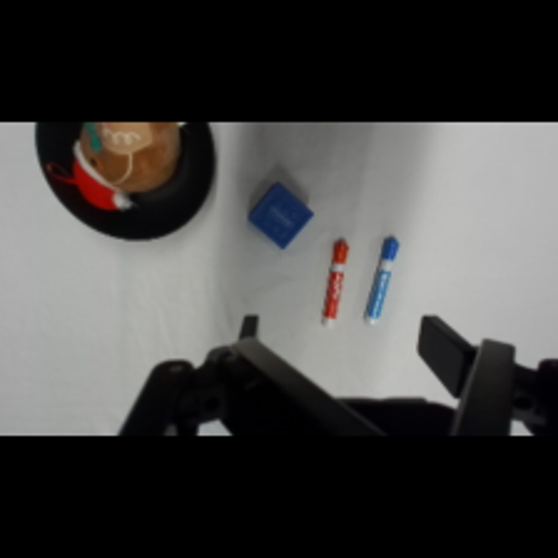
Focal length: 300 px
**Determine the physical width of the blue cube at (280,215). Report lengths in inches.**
2.4

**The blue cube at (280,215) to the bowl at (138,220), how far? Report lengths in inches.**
6.6

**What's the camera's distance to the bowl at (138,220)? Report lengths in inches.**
14.0

